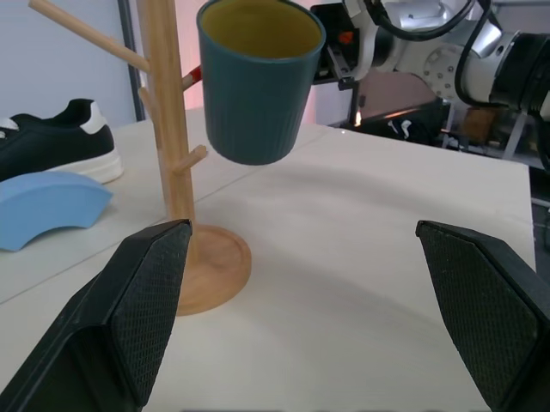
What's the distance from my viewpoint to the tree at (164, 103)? 9.3 in.
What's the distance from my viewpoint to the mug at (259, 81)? 8.0 in.
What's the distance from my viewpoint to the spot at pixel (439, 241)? 3.4 in.
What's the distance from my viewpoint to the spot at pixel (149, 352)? 2.8 in.
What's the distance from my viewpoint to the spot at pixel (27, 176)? 13.6 in.
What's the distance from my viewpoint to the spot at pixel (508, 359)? 2.5 in.
